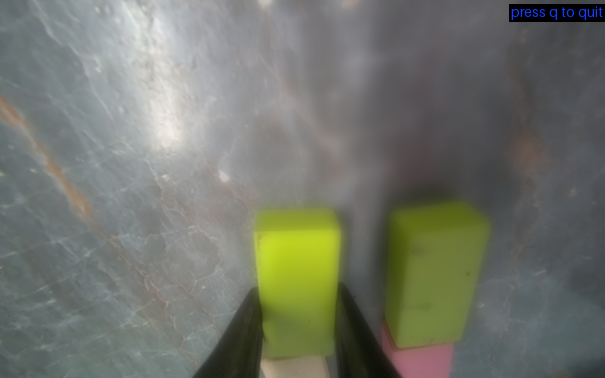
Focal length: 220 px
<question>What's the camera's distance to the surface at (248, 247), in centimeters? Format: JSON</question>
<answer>{"answer_cm": 9.2}</answer>
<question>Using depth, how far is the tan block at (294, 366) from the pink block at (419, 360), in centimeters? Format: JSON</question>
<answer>{"answer_cm": 5.9}</answer>
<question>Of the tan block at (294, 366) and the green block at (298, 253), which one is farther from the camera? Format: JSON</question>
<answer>{"answer": "tan block"}</answer>
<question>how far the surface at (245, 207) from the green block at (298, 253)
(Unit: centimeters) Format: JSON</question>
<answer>{"answer_cm": 2.7}</answer>
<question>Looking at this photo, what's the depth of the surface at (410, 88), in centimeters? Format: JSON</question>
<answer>{"answer_cm": 7.0}</answer>
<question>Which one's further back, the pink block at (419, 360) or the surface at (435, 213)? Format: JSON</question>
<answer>{"answer": "pink block at (419, 360)"}</answer>
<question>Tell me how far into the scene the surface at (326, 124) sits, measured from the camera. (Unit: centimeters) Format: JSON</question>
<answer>{"answer_cm": 7.3}</answer>
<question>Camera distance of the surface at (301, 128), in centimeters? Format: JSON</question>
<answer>{"answer_cm": 7.3}</answer>
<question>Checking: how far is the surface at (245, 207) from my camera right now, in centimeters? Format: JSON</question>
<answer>{"answer_cm": 8.4}</answer>
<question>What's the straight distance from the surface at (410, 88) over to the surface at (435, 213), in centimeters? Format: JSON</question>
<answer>{"answer_cm": 4.4}</answer>
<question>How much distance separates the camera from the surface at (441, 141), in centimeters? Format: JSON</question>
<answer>{"answer_cm": 7.9}</answer>
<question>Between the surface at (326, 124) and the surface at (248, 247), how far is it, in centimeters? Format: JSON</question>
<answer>{"answer_cm": 5.7}</answer>
